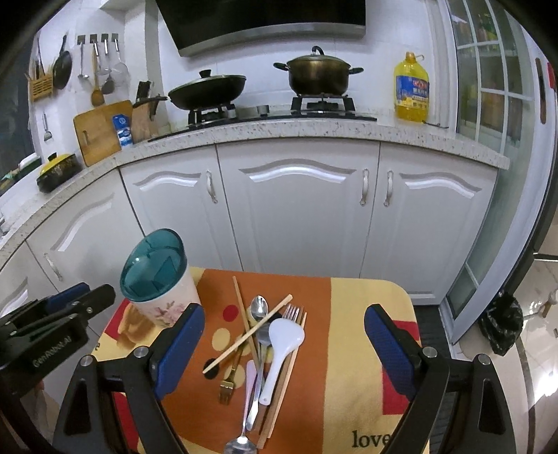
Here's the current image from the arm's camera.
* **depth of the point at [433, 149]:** 0.433 metres
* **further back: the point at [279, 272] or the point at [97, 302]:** The point at [279, 272]
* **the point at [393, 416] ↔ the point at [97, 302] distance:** 0.354 metres
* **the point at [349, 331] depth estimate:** 0.299 metres
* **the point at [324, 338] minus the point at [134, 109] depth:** -0.535 metres
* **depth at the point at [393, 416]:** 0.169 metres
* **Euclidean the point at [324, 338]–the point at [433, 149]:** 0.522 metres
